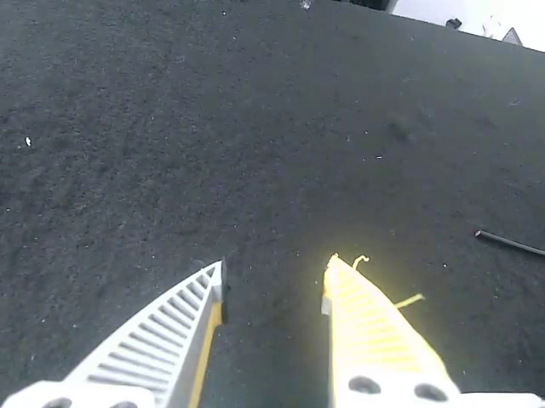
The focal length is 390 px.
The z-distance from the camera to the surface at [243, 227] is 0.215 meters.
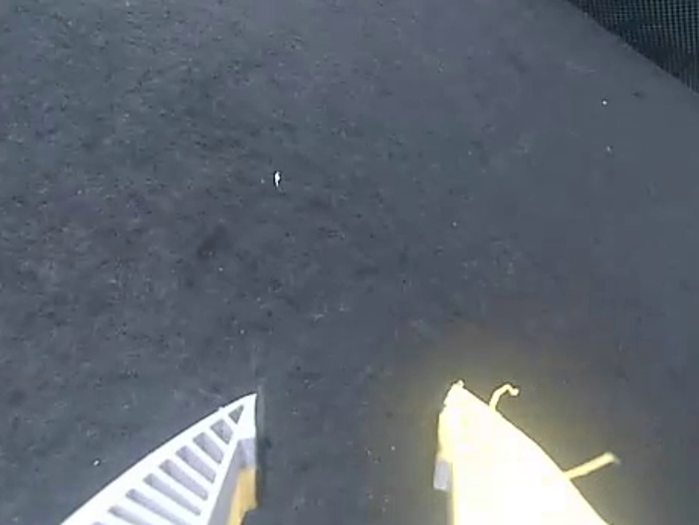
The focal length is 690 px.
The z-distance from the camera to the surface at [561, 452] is 0.227 meters.
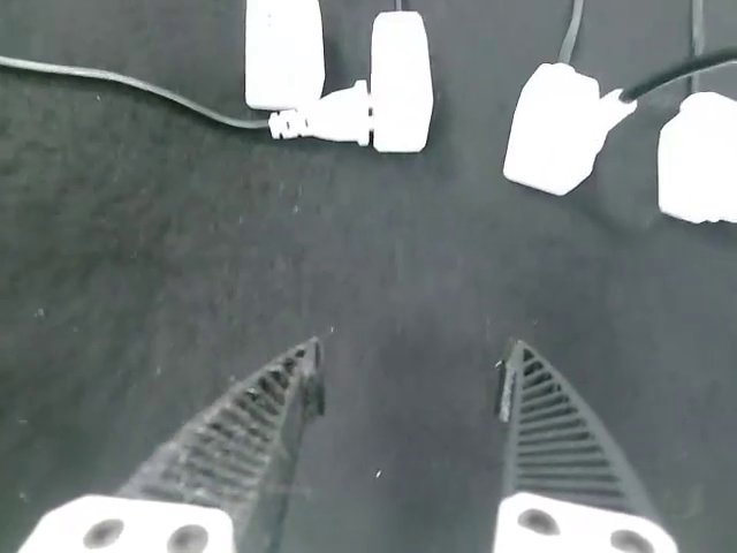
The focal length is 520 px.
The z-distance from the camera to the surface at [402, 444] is 0.176 meters.
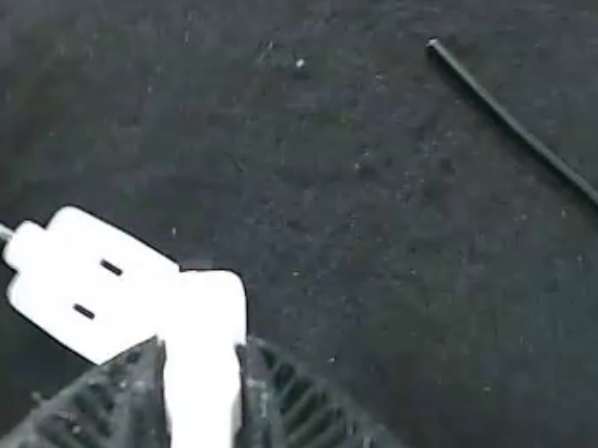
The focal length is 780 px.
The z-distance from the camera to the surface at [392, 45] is 0.217 meters.
